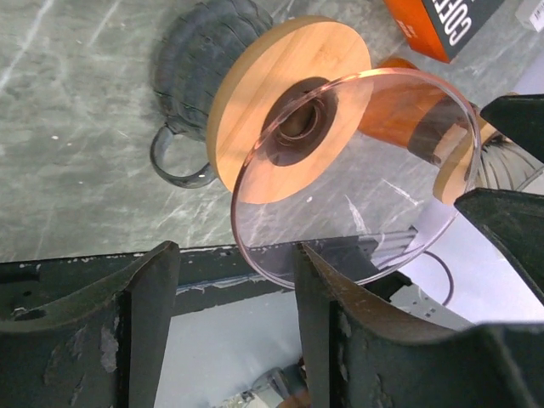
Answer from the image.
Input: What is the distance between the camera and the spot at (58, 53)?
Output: approximately 21.9 cm
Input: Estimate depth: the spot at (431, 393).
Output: approximately 4.6 cm
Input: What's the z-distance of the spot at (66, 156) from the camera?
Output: approximately 26.2 cm
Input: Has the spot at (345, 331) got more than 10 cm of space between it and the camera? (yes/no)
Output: no
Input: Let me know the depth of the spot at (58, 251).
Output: approximately 30.8 cm
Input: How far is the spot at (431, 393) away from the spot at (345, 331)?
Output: approximately 2.7 cm
